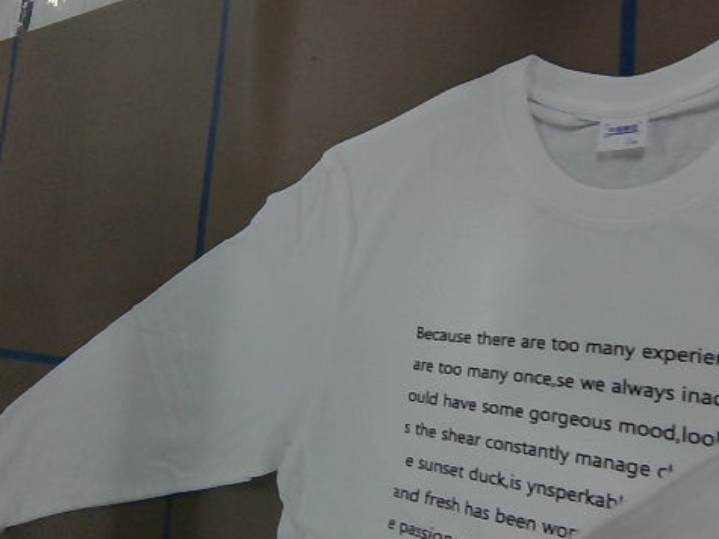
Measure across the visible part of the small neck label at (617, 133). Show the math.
Real size ≈ 2.9 cm
Endpoints: (598, 135), (645, 132)
Apparent size = √((645 − 598)² + (135 − 132)²) = 47 px
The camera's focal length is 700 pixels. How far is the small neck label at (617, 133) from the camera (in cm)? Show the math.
Distance = focal length × real size / apparent size = 700 × 2.9 / 47 = 43.2 cm
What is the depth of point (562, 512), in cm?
43.1
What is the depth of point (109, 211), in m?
0.73
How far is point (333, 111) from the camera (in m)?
0.58
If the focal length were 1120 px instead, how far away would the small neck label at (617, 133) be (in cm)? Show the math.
Distance = focal length × real size / apparent size = 1120 × 2.9 / 47 = 69.1 cm
